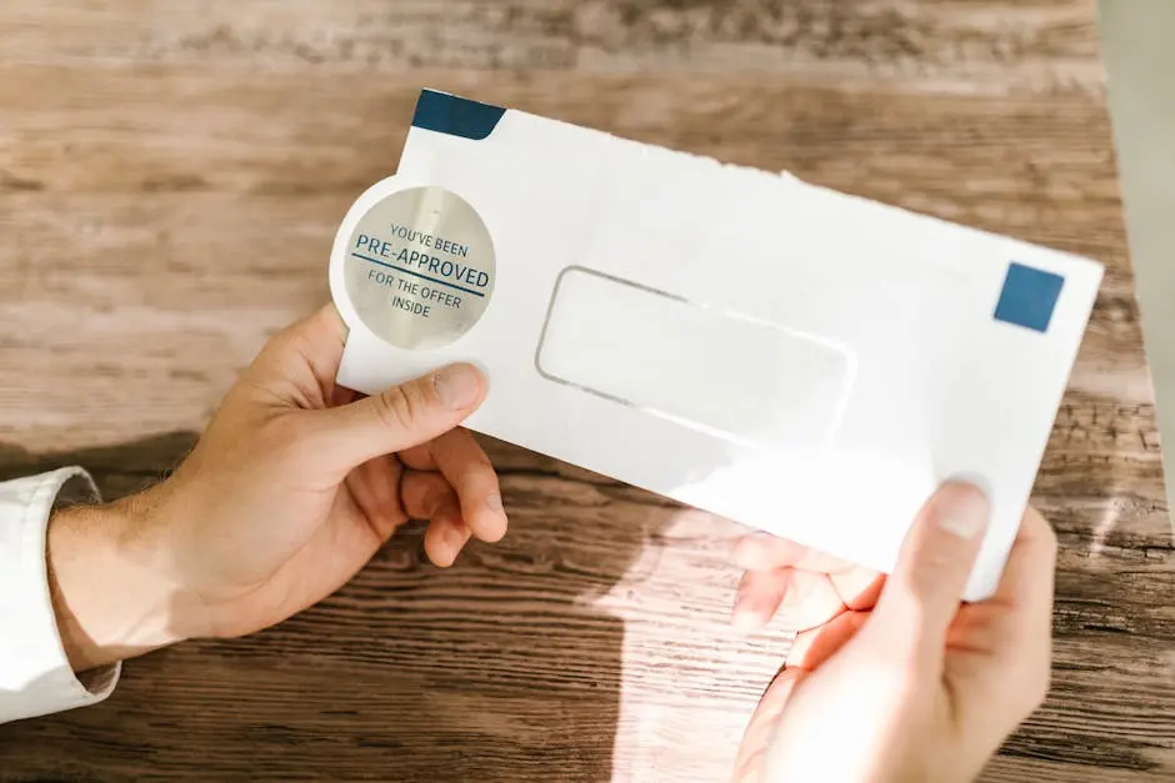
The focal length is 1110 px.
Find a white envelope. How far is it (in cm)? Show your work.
Location: (718, 329)
Edges: (343, 229), (1049, 416)
Size in pixels = √((1049 - 343)² + (416 - 229)²) = 730 px
Real size ≈ 24.0 cm
Depth = focal length × real size / size in pixels = 1110 × 24.0 / 730 = 36.5 cm
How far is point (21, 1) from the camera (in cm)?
51.0
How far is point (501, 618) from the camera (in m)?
0.441
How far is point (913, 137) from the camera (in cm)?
46.4
